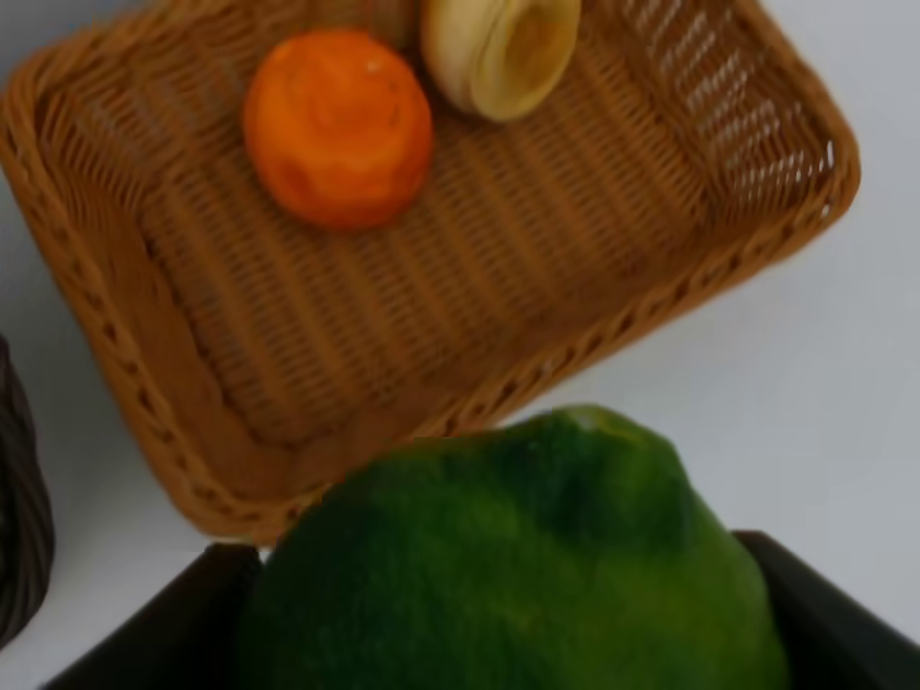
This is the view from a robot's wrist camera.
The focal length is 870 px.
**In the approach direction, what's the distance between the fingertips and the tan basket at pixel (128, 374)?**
Close to 15.9 cm.

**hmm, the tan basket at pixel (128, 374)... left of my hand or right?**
Left.

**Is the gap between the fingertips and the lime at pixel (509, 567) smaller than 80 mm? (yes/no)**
yes

